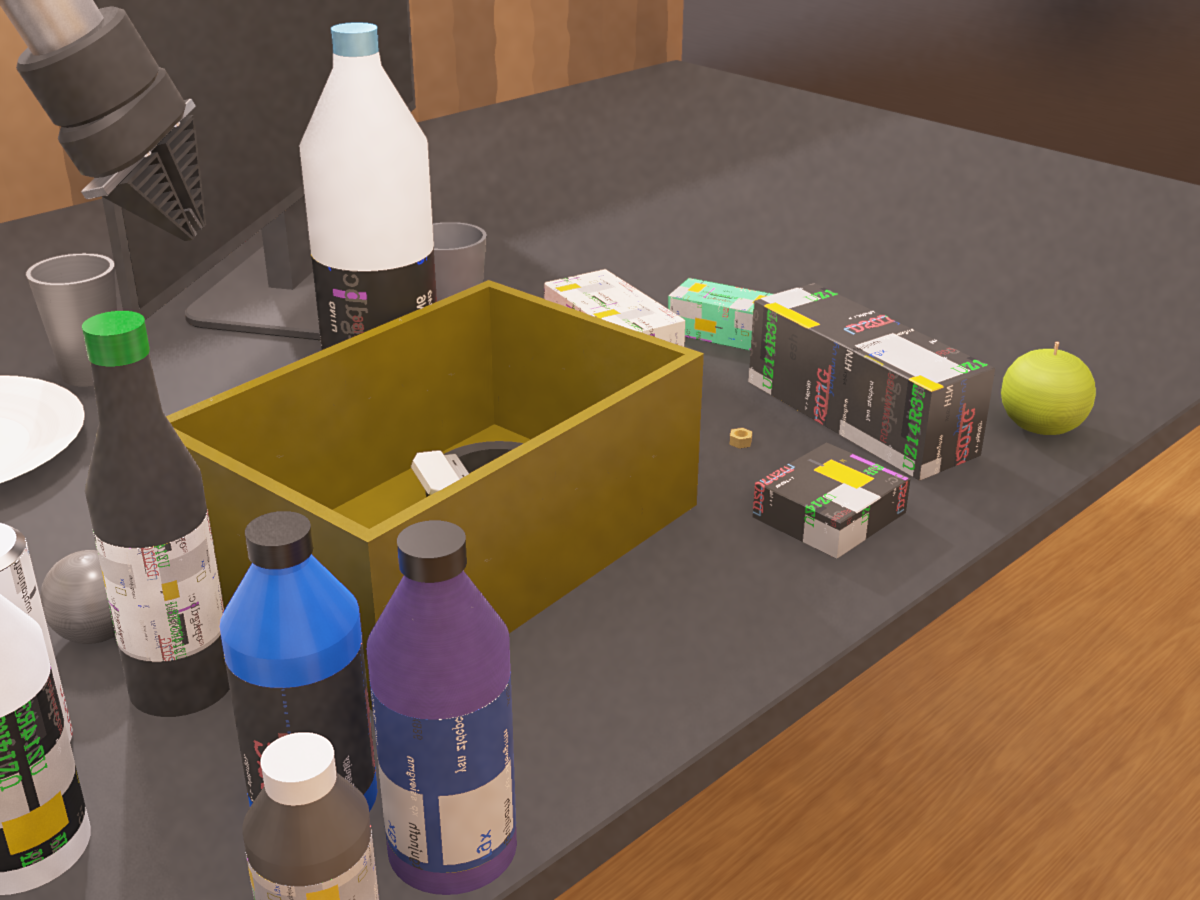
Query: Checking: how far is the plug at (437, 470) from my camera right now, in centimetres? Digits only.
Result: 92.6
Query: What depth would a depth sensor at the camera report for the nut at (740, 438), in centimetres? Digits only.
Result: 103.5
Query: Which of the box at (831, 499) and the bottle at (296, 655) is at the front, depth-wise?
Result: bottle
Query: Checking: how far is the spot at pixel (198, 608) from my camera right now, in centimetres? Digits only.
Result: 74.4
